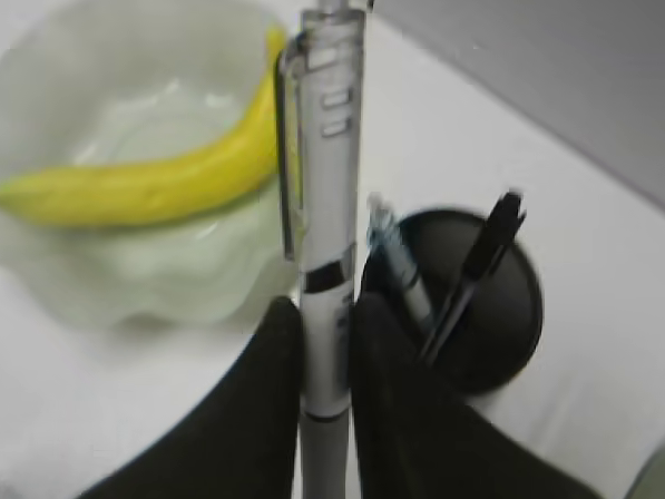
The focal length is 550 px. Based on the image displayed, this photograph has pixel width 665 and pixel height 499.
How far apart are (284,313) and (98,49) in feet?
1.021

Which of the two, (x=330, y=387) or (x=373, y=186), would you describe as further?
(x=373, y=186)

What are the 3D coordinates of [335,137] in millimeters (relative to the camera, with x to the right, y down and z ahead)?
(1, -19, 93)

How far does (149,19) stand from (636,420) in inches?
15.03

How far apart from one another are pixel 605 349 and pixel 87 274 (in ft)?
1.019

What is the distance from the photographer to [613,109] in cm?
32.7

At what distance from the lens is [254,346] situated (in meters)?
0.095

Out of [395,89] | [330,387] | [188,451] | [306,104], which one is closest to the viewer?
[188,451]

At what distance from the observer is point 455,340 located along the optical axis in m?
0.262

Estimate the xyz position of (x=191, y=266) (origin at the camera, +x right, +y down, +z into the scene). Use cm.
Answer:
(-8.8, 1.1, 34.2)

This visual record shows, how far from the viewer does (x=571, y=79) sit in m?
0.330

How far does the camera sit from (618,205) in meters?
0.360

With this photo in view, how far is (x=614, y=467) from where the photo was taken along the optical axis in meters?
0.315

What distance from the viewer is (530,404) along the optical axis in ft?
1.062

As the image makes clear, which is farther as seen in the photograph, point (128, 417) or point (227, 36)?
point (227, 36)

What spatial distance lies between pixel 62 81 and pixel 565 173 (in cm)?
33.1

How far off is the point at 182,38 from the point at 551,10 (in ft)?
0.744

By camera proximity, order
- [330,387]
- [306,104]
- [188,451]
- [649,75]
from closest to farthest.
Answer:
[188,451], [306,104], [330,387], [649,75]

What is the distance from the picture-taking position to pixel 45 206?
0.989 ft

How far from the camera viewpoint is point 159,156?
14.34 inches

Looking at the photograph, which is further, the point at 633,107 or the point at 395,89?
the point at 395,89

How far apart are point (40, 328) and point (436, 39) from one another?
0.316 metres

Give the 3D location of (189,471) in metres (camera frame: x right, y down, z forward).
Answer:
(-0.016, 0.024, 0.062)
